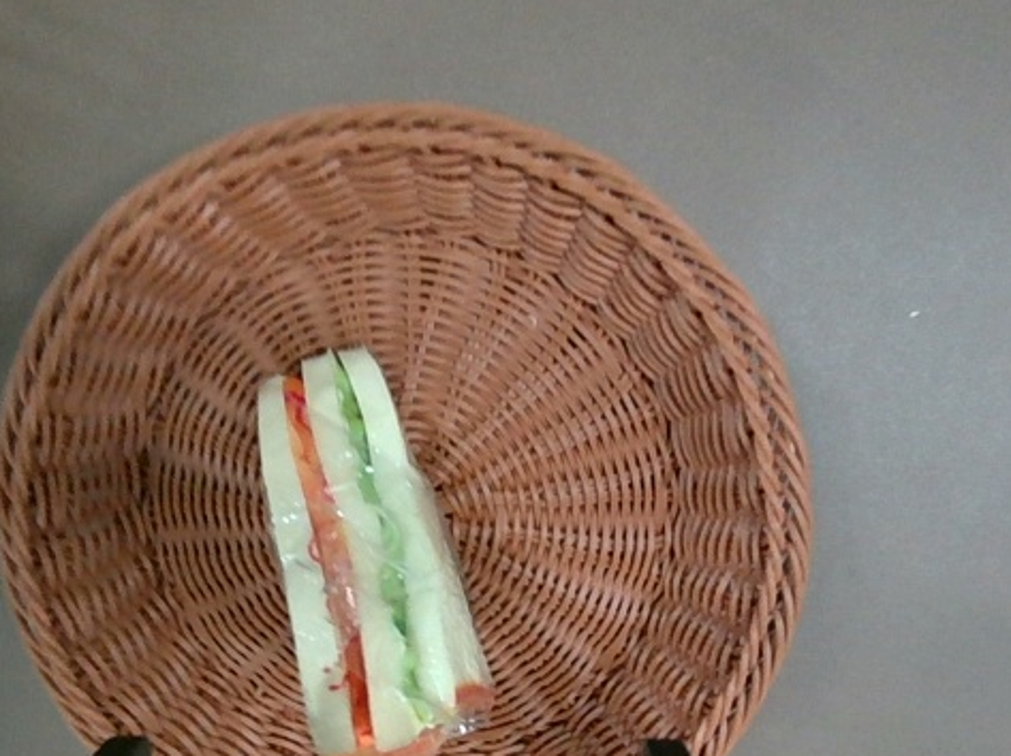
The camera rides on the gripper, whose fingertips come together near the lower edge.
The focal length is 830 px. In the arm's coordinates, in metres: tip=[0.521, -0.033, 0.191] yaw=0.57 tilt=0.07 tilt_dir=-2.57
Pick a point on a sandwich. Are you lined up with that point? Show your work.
Sandwich: at (364, 571)
Spot straight below the gripper: (444, 609)
Gap right in the image ≈ -0.025 m
Gap up in the image ≈ 0.011 m
Image right, in the arm's axes = (cos(yaw), sin(yaw)) = (cos(0.57), sin(0.57)) = (0.842, 0.540)
Image up, in the arm's axes = (-sin(yaw), cos(yaw)) = (-0.540, 0.842)
Move = gap right × image right + gap up × image up = -0.025 × (0.842, 0.540) + 0.011 × (-0.540, 0.842) = (-0.027, -0.004) m
Goal = tip + move = (0.521, -0.033) + (-0.027, -0.004) = (0.494, -0.037) m
Length of the move = √((-0.027)² + (-0.004)²) = 0.027 m
Lined up (within 0.02 m)? 0.027 ≥ 0.02, so no
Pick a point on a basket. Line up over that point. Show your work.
Basket: at (747, 432)
Spot straight below the gripper: (444, 609)
Gap right in the image ≈ 0.100 m
Gap up in the image ≈ 0.049 m
Image right, in the arm's axes = (cos(yaw), sin(yaw)) = (cos(0.57), sin(0.57)) = (0.842, 0.540)
Image up, in the arm's axes = (-sin(yaw), cos(yaw)) = (-0.540, 0.842)
Move = gap right × image right + gap up × image up = 0.100 × (0.842, 0.540) + 0.049 × (-0.540, 0.842) = (0.058, 0.095) m
Goal = tip + move = (0.521, -0.033) + (0.058, 0.095) = (0.579, 0.062) m
Length of the move = √(0.058² + 0.095²) = 0.111 m
Already lined up (within 0.02 m)? 0.111 ≥ 0.02, so no
